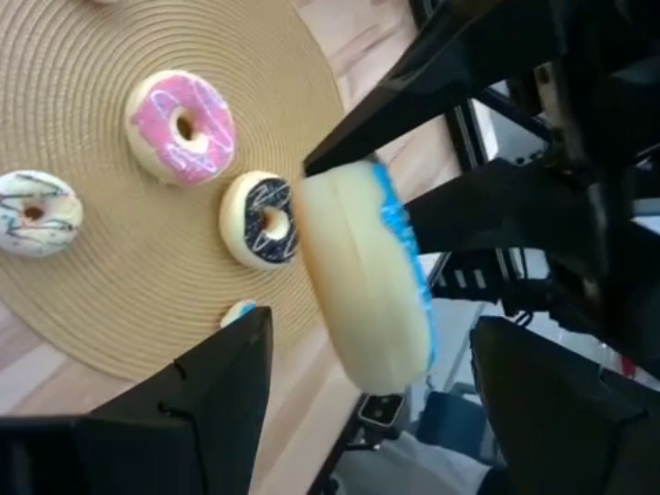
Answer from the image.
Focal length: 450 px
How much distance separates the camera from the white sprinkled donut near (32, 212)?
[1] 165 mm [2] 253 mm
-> [2] 253 mm
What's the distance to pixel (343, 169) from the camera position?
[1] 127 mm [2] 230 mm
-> [1] 127 mm
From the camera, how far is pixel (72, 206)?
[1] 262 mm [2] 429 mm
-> [1] 262 mm
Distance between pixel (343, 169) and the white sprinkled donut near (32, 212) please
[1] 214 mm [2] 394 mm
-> [1] 214 mm
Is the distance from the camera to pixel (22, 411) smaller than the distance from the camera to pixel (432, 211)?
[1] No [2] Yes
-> [1] No
